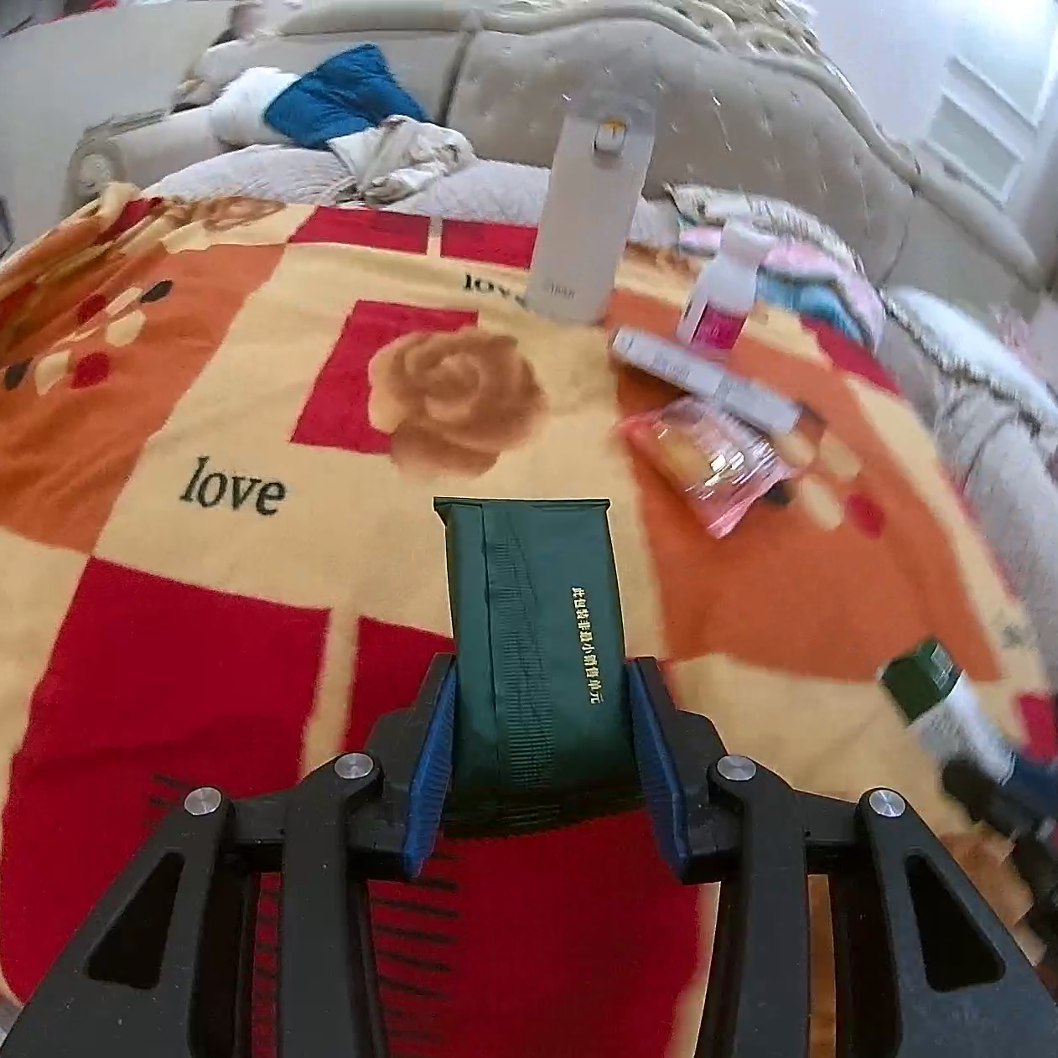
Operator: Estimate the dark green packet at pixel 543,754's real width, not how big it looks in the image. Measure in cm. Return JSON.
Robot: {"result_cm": 3.9}
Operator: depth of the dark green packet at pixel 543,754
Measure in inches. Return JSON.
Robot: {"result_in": 4.2}
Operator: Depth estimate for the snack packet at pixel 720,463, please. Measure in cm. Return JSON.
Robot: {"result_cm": 25.0}
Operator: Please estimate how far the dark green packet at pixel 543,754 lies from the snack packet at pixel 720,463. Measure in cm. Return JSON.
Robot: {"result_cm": 19.0}
